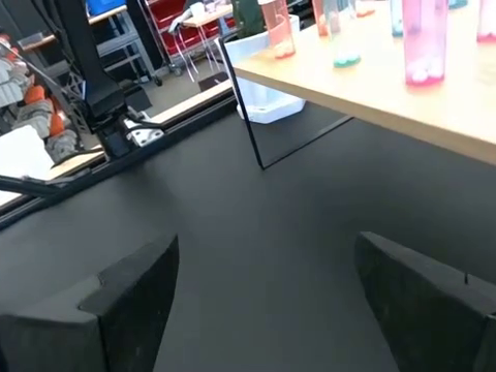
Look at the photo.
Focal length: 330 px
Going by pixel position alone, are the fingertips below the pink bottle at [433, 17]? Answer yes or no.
Yes
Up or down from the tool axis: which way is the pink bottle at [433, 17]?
Up
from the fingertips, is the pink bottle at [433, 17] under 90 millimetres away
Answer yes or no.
No
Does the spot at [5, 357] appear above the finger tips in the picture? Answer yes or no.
No
